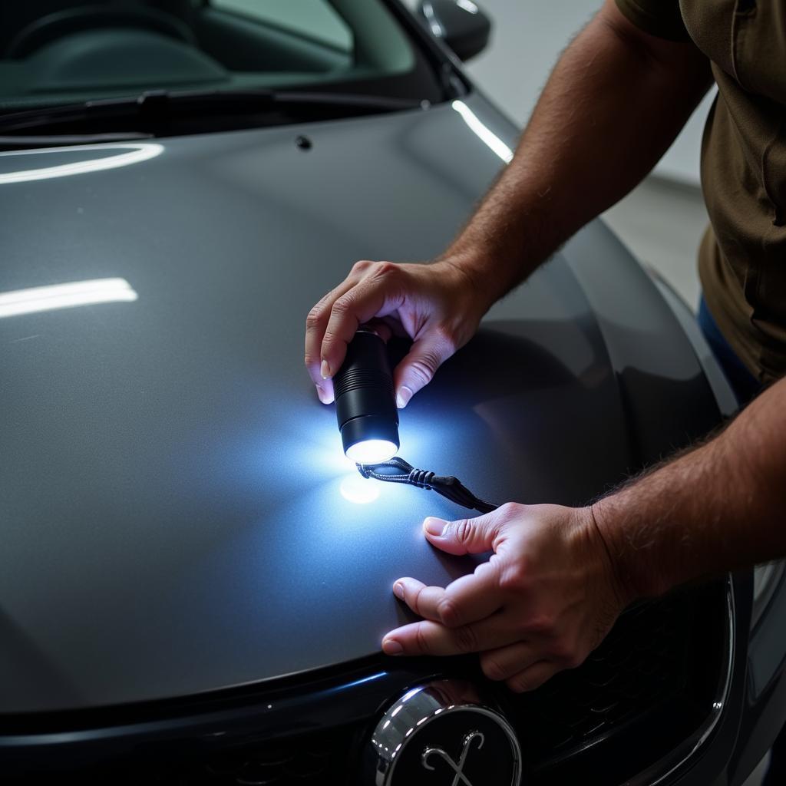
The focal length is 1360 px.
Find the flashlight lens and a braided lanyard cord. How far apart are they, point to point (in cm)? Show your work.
Flashlight lens: pixel (371, 451), depth ≈ 99.7 cm
Braided lanyard cord: pixel (424, 481), depth ≈ 98.3 cm
Difference in the image plane ≈ 4.4 cm
Depth difference = 99.7 - 98.3 = 1.4 cm
Total distance = sqrt(difference in the image plane^2 + depth difference^2) = sqrt(4.4^2 + 1.4^2) = 4.6 cm
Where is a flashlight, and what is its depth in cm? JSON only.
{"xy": [366, 401], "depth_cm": 100.7}
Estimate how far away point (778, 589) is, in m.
1.108
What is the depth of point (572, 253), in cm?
128.8
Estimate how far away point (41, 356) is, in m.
1.026
